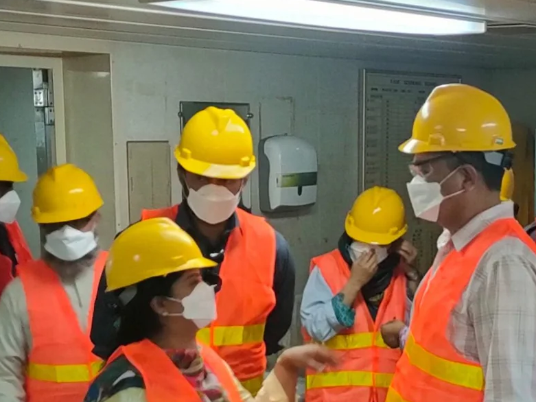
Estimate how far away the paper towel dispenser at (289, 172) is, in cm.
459.8
